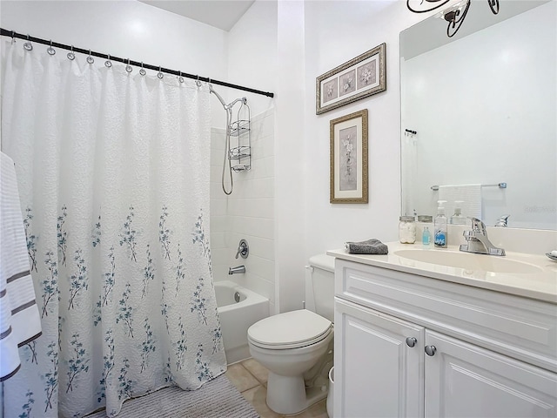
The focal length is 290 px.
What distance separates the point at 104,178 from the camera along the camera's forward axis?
5.06 ft

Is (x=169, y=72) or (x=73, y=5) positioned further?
(x=73, y=5)

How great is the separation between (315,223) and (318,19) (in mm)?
1395

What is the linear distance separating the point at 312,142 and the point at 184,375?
1.67 metres

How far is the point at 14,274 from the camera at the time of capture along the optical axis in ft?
3.10

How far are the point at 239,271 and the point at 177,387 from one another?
892 mm

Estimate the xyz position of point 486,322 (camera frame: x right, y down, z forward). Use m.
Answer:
(0.54, 0.30, 0.77)

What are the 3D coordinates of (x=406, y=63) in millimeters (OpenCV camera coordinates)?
(653, -741, 1497)

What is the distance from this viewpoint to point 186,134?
5.82ft

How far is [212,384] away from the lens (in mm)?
1760

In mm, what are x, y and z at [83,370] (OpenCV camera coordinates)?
(-987, 819, 1494)

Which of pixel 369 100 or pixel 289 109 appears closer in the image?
pixel 369 100

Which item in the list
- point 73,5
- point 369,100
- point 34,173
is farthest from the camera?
point 73,5

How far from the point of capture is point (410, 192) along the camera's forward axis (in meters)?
1.50

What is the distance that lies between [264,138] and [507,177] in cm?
148

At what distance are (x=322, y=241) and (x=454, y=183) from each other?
0.90 metres

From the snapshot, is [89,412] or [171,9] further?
[171,9]

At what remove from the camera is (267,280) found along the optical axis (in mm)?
2139

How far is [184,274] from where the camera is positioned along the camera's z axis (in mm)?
1747

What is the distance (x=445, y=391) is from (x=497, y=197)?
794 mm

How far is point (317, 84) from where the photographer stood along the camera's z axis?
2.01m

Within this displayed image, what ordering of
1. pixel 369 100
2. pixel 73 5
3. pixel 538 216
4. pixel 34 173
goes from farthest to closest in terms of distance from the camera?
pixel 73 5 → pixel 369 100 → pixel 34 173 → pixel 538 216

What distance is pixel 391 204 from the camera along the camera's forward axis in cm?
158
